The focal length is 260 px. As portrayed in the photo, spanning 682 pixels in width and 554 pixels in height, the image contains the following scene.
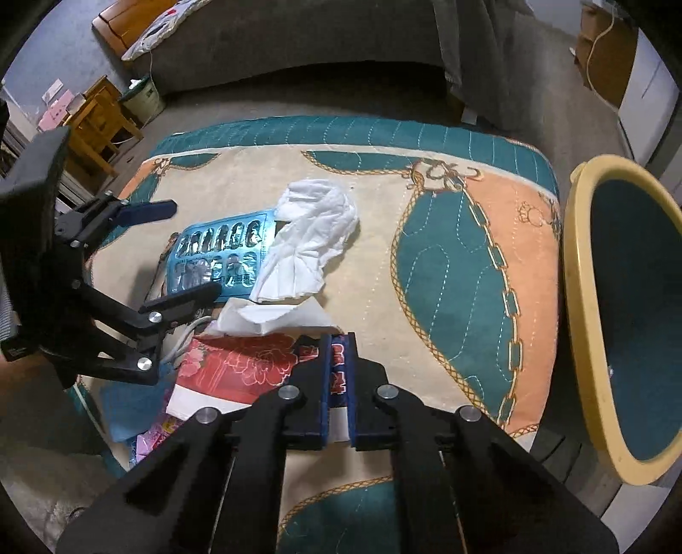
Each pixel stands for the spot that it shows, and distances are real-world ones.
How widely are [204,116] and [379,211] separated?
3.331 ft

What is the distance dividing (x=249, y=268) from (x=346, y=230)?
6.7 cm

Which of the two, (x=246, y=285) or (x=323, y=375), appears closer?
(x=323, y=375)

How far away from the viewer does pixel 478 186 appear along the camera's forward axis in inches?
5.74

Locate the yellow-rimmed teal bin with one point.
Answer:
(627, 315)

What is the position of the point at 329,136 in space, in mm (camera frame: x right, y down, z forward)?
(-6, -116, 192)

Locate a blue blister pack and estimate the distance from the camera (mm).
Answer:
(222, 260), 170 mm

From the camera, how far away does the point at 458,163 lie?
0.154 meters

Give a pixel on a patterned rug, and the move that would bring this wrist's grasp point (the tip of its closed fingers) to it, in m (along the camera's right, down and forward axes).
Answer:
(448, 264), offset (0.060, -0.044, 0.007)

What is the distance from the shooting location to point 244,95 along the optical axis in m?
0.762

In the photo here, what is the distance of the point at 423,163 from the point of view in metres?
0.161

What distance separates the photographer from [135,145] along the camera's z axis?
956 mm

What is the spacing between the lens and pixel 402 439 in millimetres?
58

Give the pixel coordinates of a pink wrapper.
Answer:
(157, 431)

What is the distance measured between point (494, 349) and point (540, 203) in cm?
10.6

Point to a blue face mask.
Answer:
(131, 404)

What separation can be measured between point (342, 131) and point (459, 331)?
171 mm

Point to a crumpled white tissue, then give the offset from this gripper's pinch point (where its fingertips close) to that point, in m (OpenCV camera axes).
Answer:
[310,238], offset (-0.018, -0.062, 0.033)

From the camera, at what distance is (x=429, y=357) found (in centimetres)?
12.1

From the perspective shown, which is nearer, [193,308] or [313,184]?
[193,308]

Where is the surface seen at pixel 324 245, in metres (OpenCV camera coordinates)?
(-0.008, -0.021, 0.160)

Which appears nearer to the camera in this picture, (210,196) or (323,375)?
(323,375)

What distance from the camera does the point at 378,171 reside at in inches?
6.72
